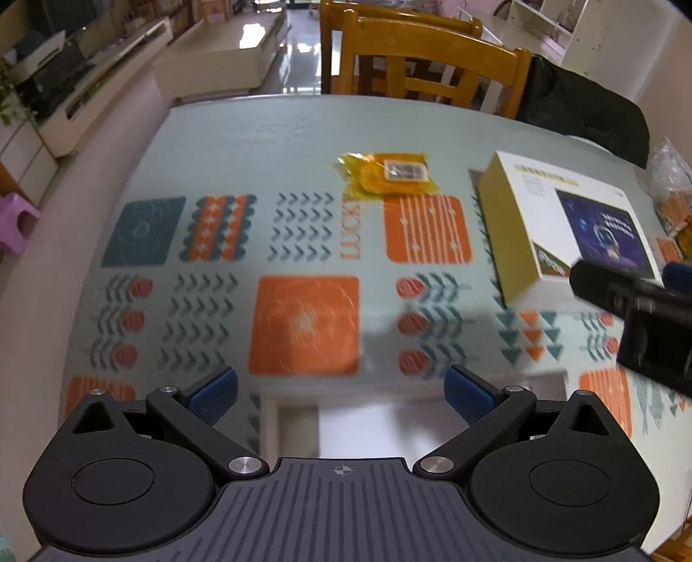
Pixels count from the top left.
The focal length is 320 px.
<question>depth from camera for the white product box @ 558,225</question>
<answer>approximately 28.7 centimeters</answer>
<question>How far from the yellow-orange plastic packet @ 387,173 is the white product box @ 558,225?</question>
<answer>approximately 20.1 centimeters</answer>
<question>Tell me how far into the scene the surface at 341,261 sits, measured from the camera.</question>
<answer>approximately 33.4 centimeters</answer>
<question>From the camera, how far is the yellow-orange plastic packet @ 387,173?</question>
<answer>approximately 34.4 centimeters</answer>
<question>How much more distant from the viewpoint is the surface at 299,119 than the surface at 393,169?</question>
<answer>approximately 9.7 centimeters</answer>
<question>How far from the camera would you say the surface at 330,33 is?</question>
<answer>approximately 60.8 centimeters</answer>
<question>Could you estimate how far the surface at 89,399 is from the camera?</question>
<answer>approximately 7.4 centimeters</answer>
